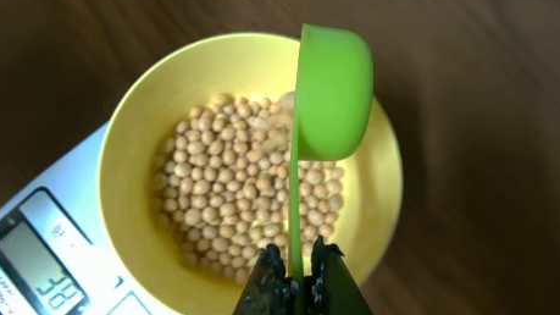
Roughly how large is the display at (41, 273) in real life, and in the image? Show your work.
Actual size ≈ 5.1 cm
Endpoints: (8, 232), (70, 309)
Size in pixels = √((70 − 8)² + (309 − 232)²) = 99 px
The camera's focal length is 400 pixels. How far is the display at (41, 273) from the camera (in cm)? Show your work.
Distance from the camera = focal length × actual size / size in pixels = 400 × 5.1 / 99 = 20.6 cm
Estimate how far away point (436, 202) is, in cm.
24.5
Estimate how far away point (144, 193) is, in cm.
17.8
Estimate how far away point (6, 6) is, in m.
0.257
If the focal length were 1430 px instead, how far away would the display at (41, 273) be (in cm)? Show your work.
Distance from the camera = focal length × actual size / size in pixels = 1430 × 5.1 / 99 = 73.7 cm
